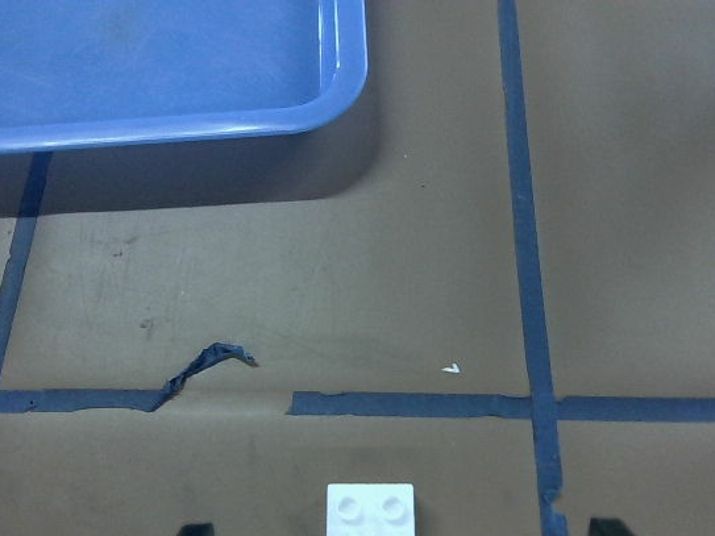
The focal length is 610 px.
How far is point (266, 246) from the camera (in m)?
0.283
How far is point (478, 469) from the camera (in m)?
0.242
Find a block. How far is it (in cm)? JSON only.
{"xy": [369, 516], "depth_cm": 21.9}
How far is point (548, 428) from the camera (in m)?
0.246
